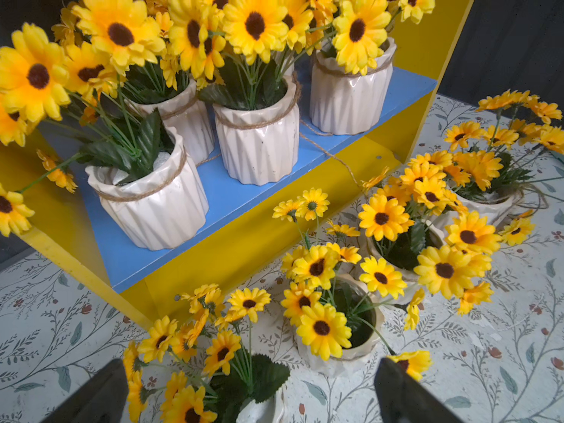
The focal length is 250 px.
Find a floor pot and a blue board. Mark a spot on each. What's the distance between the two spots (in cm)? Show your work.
Floor pot: at (157, 206), depth ≈ 21.0 cm
Blue board: at (129, 262), depth ≈ 25.0 cm
Offset across the image ≈ 6.3 cm
Depth offset = 25.0 − 21.0 = 4.0 cm
Total distance = √(offset across the image² + depth offset²) = √(6.3² + 4.0²) = 7.5 cm
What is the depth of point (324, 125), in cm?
32.0
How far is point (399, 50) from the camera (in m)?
0.38
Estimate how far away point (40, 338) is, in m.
0.37
